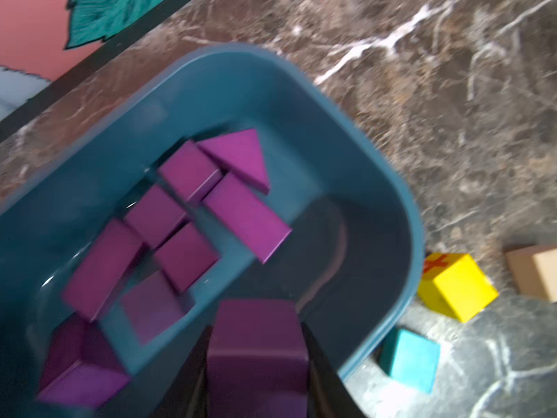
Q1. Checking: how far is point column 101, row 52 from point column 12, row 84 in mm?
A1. 78 millimeters.

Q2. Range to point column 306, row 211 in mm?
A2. 178 millimeters.

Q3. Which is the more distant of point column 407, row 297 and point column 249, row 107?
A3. Point column 249, row 107.

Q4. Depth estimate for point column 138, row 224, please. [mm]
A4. 140 millimeters.

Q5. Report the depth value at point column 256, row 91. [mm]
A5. 145 millimeters.

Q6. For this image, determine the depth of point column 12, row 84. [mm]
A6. 179 millimeters.

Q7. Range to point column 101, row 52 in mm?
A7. 207 millimeters.

